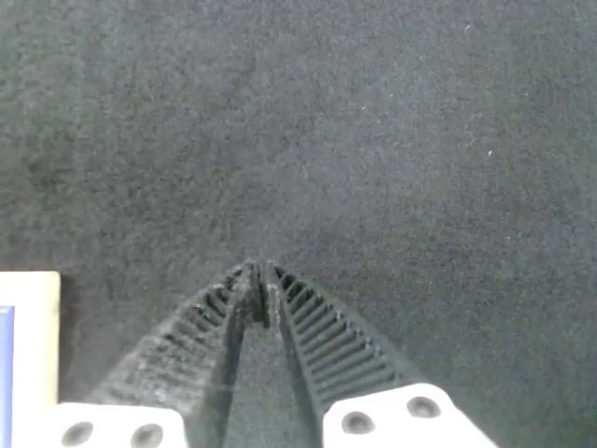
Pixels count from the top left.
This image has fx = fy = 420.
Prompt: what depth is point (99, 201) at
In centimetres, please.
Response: 14.9 cm

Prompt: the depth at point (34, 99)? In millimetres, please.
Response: 152 mm

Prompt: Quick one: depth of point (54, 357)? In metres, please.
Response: 0.141 m

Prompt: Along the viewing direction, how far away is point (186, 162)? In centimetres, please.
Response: 15.1 cm

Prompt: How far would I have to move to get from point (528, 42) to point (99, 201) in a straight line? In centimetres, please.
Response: 16.7 cm

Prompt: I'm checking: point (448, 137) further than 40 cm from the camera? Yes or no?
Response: No

